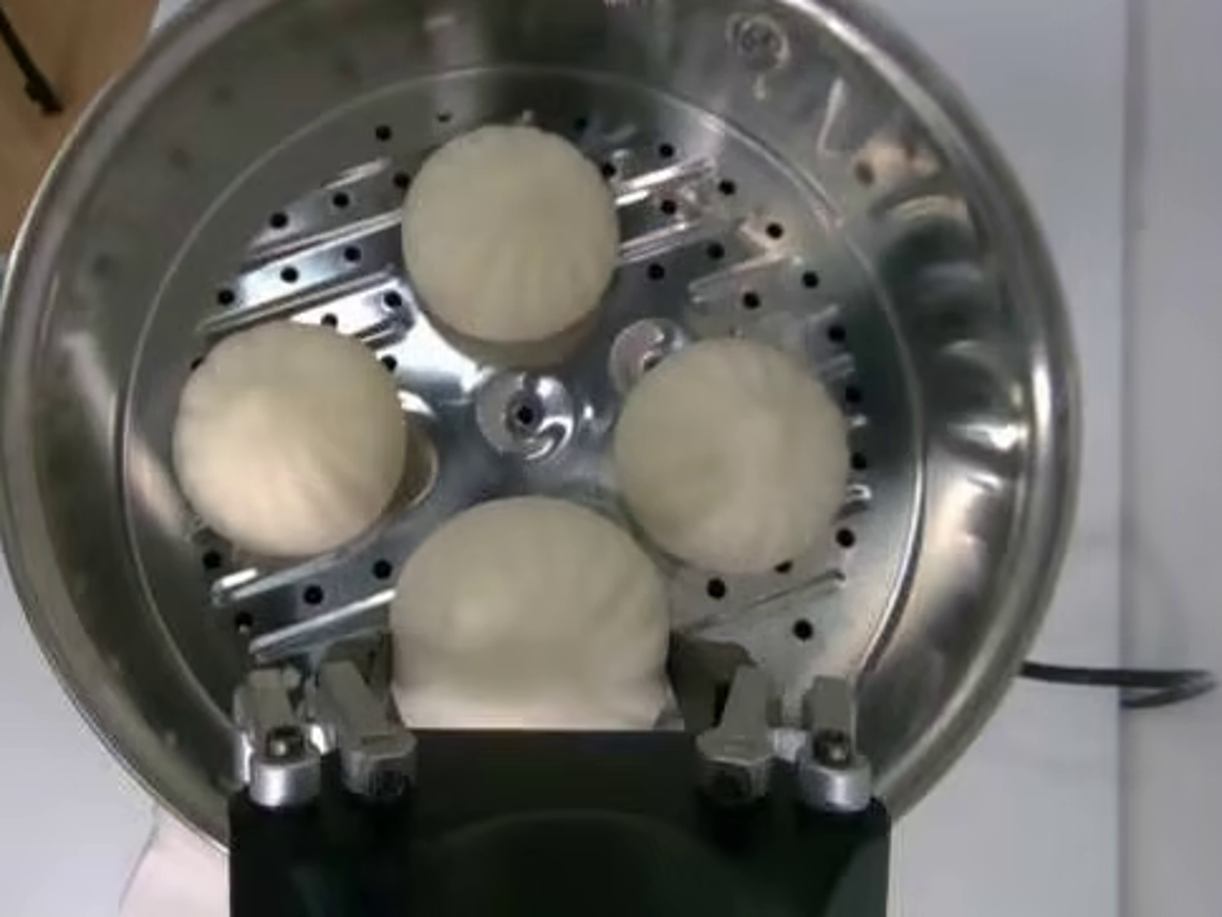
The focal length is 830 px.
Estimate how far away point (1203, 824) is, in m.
0.40
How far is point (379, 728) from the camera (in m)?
0.15
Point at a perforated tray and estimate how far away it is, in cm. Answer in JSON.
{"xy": [533, 413], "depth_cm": 29.8}
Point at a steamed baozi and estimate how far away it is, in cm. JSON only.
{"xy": [528, 607], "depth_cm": 22.3}
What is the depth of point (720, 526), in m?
0.26
